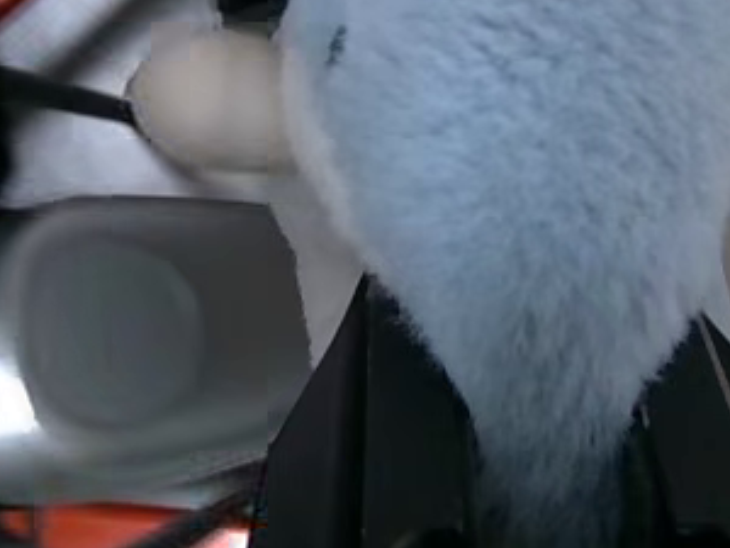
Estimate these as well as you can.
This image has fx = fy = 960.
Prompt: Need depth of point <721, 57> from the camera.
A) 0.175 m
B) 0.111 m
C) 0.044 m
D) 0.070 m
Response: D

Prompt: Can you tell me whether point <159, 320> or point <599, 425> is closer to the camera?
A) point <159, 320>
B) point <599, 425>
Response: B

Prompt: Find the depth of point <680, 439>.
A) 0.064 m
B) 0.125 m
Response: A

